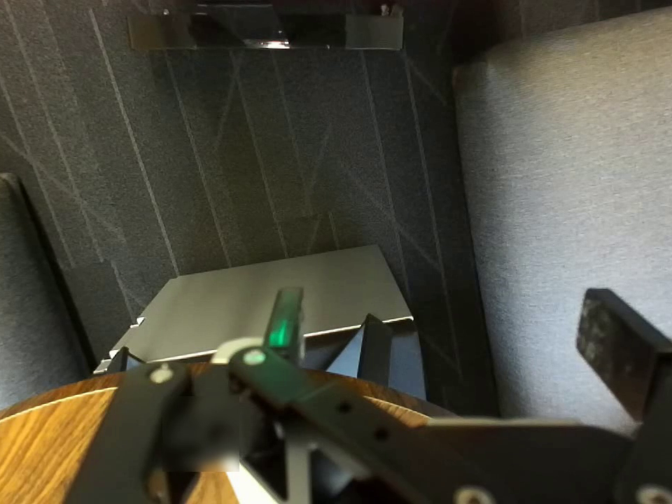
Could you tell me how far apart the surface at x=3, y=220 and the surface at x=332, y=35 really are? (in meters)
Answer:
approx 0.892 meters
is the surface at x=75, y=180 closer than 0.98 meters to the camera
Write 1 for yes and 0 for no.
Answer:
0
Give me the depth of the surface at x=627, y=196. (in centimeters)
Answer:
I'd estimate 101.0 centimeters.
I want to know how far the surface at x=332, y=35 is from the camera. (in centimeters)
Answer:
125.0 centimeters.
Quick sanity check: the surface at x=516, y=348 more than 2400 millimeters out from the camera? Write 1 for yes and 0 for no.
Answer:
0
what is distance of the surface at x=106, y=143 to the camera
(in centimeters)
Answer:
Close to 135.6 centimeters.
